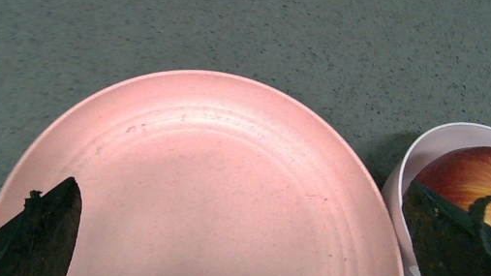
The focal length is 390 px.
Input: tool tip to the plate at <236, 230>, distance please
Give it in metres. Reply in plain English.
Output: About 0.143 meters.
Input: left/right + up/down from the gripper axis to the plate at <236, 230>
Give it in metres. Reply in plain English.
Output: You'd move 0.011 meters right and 0.108 meters down.
